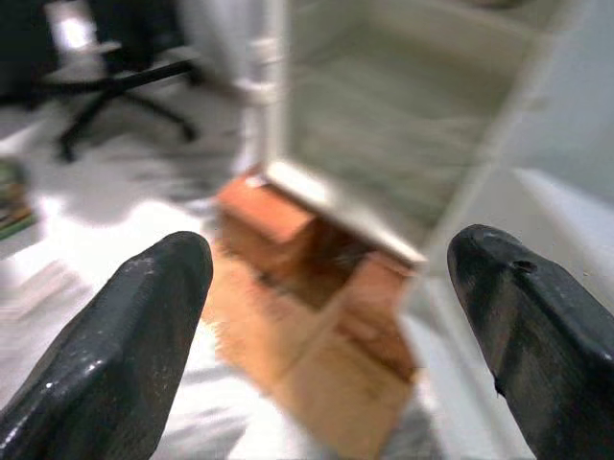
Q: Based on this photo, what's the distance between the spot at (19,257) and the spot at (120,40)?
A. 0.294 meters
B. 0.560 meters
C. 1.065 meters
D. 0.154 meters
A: B
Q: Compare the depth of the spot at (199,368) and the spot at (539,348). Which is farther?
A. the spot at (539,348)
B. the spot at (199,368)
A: B
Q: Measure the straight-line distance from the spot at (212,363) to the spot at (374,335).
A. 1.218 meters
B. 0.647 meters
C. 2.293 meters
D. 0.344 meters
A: D
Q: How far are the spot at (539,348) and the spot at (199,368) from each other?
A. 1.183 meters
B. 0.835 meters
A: B
